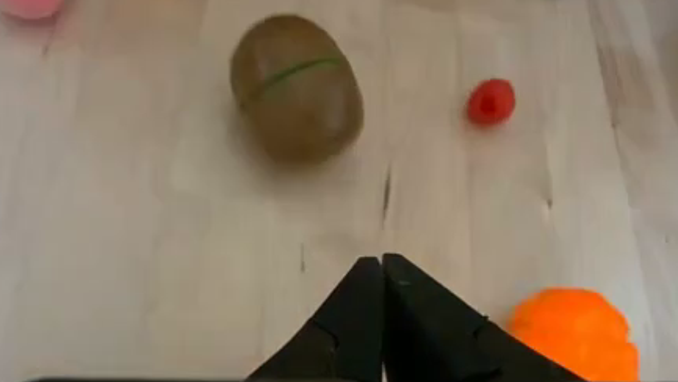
(1) Figure out the three-component gripper-frame offset to the red cherry at (494,97).
Solution: Right by 8 centimetres / up by 1 centimetre / forward by 16 centimetres
